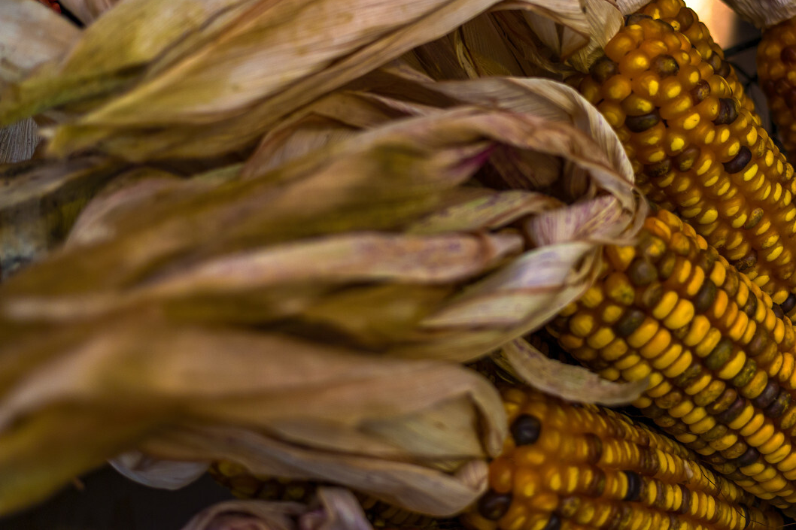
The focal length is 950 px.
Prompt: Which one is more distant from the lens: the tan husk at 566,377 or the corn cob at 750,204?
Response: corn cob

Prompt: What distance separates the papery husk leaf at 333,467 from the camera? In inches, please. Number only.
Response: 8.8

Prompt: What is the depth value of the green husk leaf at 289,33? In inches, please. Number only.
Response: 9.0

